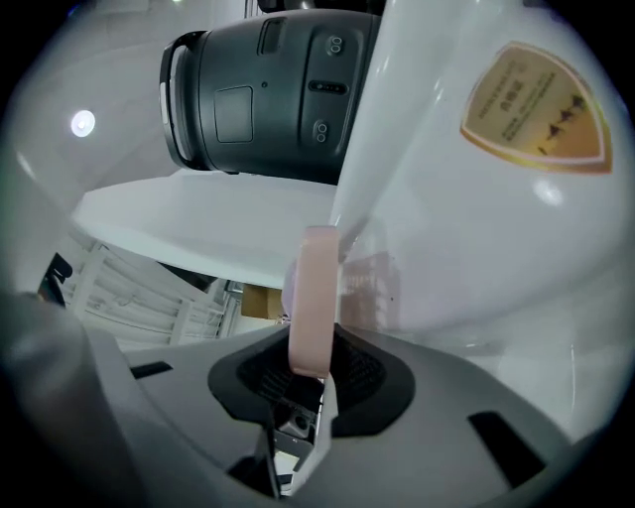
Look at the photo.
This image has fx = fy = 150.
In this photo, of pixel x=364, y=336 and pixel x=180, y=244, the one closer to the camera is pixel x=364, y=336.
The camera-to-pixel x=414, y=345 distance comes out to 65 millimetres.
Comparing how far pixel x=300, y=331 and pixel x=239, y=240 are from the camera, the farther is pixel x=239, y=240.
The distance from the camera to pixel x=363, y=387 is 63 millimetres.
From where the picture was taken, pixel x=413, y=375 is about 45 millimetres away.
